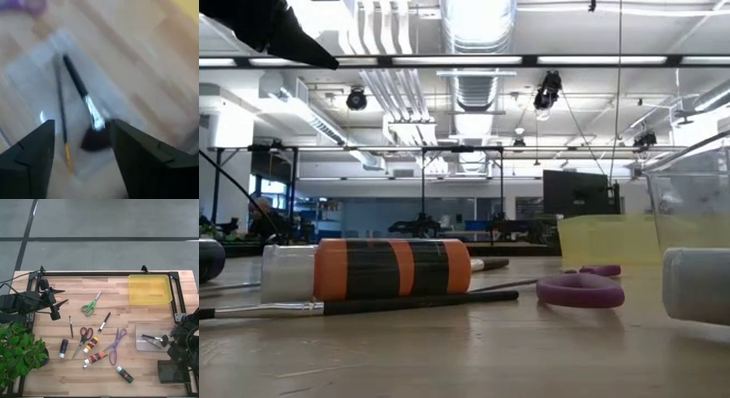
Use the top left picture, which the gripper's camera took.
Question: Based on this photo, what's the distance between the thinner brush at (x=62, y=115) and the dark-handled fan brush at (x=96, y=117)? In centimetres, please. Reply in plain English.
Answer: The distance is about 4.8cm.

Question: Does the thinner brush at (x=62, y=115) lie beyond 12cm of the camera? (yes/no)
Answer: yes

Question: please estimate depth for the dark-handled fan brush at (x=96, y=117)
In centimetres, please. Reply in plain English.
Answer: About 25.4cm.

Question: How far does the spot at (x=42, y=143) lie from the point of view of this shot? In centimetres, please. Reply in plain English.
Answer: 7.2cm from the camera.

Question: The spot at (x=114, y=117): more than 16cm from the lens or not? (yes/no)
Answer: yes

